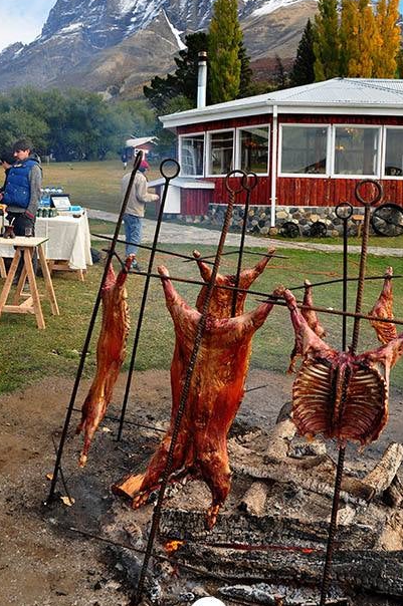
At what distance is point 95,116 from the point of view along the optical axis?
48.1 meters

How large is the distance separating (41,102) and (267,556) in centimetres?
4912

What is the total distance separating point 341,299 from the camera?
30.6 feet

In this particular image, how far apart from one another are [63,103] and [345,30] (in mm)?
22589

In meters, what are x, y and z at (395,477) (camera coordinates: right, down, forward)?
(1.16, 1.04, 3.66)

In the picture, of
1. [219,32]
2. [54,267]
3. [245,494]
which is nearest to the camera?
[245,494]

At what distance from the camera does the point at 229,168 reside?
1936cm

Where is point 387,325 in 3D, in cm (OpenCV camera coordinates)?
(98, 12, 320)

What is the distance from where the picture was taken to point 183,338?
2971mm

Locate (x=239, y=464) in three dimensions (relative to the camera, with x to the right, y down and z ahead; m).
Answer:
(0.22, 0.93, 3.54)

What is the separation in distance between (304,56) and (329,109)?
2601 cm

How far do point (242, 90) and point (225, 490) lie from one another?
126ft

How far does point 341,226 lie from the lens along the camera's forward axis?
17.0m

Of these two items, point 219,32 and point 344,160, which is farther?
point 219,32

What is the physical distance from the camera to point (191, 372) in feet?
8.89

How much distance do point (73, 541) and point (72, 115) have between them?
157ft

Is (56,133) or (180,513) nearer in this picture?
(180,513)

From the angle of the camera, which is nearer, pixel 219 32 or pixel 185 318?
pixel 185 318

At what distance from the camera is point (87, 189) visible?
3041 cm

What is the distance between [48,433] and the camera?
4.50 m

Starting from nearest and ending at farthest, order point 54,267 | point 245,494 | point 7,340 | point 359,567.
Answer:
1. point 359,567
2. point 245,494
3. point 7,340
4. point 54,267

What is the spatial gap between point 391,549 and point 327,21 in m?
38.5

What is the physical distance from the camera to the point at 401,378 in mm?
6264
